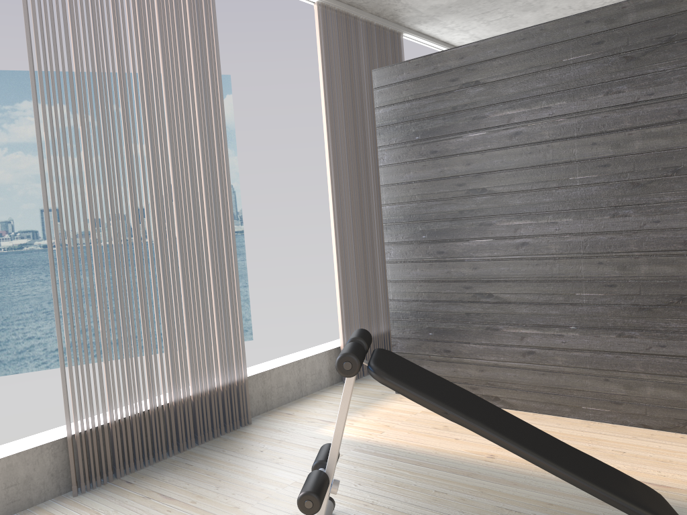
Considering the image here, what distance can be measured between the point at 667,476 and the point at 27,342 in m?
31.8

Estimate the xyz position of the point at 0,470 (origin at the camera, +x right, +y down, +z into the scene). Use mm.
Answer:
(-1480, 919, 2566)

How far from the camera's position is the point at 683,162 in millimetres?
2822

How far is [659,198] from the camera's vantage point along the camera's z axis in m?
2.90

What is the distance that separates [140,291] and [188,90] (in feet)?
3.75

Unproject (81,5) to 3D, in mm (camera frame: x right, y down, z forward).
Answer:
(-1243, -1198, 2823)

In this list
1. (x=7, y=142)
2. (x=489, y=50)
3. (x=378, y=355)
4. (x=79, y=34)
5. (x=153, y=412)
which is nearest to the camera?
(x=378, y=355)

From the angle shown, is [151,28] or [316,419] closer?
[151,28]

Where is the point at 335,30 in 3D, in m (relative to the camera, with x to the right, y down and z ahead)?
(-0.06, -1.65, 4.32)

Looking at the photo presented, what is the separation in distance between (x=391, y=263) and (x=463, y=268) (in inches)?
20.5

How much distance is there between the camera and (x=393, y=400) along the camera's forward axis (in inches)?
151

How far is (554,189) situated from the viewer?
3216 millimetres

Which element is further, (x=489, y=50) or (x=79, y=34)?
(x=489, y=50)

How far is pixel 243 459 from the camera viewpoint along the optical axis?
304 centimetres

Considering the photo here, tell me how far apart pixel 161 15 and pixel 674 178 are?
8.96ft

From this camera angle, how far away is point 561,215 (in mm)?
3203

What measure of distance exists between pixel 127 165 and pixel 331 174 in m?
1.59

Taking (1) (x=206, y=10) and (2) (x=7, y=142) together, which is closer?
(1) (x=206, y=10)

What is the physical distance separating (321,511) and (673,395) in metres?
1.91

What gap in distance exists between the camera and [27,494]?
2651mm

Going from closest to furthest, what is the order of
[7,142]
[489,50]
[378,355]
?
[378,355], [489,50], [7,142]

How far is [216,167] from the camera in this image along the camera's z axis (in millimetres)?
3430

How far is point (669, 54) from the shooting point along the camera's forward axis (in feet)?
9.25
